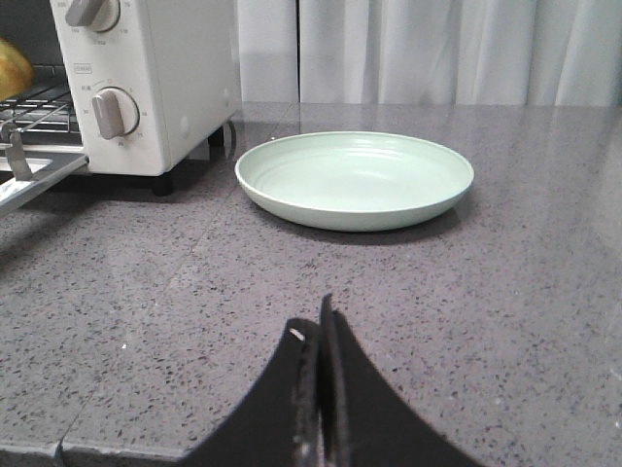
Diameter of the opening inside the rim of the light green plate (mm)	186
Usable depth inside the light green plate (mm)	24
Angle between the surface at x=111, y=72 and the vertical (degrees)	1
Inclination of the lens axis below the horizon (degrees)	28
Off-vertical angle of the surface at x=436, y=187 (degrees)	70
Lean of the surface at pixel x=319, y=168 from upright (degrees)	83
